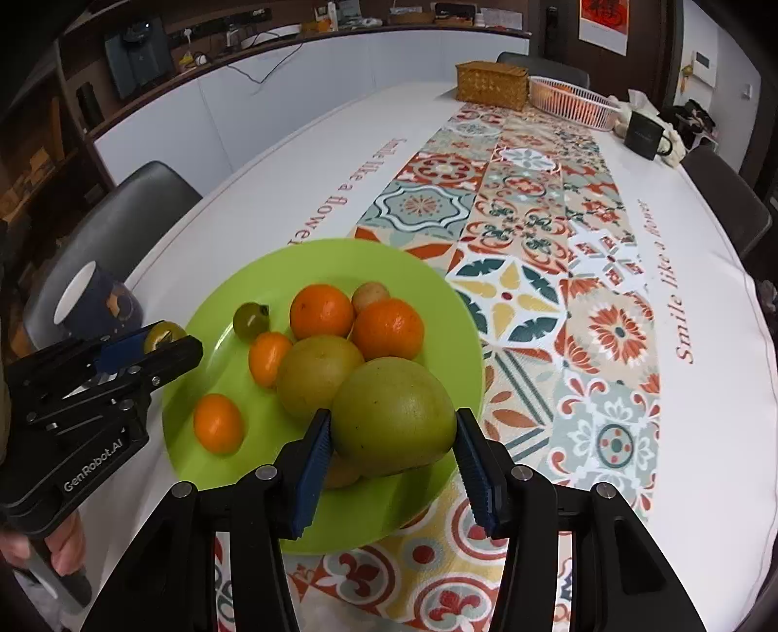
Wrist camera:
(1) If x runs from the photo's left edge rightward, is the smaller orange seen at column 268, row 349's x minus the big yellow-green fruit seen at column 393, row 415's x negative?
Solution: yes
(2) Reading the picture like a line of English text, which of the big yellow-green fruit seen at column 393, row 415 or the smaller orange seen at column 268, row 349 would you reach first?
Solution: the smaller orange
